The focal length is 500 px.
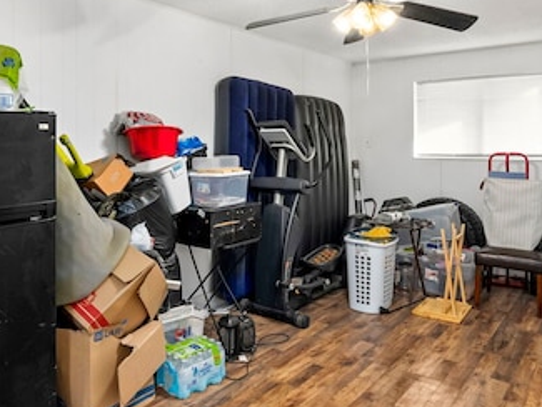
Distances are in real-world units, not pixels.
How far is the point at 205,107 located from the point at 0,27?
1.68m

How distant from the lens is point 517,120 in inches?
202

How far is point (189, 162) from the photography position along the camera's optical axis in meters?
3.48

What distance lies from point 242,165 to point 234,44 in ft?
3.56

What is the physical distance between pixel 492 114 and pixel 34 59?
441cm

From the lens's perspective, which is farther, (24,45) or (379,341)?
(379,341)

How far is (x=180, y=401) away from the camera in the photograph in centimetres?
268

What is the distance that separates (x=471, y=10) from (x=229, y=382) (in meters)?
3.12

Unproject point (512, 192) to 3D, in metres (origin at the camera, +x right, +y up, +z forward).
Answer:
(2.22, 0.12, 4.82)

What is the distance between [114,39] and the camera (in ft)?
10.4

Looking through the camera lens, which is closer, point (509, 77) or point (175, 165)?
point (175, 165)

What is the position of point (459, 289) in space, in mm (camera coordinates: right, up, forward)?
(1578, -706, 4465)

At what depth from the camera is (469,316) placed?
4.12 meters

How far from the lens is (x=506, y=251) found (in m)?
4.37

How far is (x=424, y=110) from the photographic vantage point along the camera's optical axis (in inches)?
221

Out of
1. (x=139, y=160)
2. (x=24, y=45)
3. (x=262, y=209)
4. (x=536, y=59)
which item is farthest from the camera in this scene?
(x=536, y=59)

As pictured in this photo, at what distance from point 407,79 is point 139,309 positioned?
4255 millimetres

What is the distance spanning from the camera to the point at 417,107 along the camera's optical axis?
18.5 feet

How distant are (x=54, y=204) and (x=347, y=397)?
180 centimetres

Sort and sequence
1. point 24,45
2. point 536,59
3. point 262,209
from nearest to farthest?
point 24,45, point 262,209, point 536,59

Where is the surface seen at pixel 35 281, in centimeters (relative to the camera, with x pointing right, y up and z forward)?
(-99, -32, 208)

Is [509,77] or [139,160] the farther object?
[509,77]

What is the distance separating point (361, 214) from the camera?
210 inches
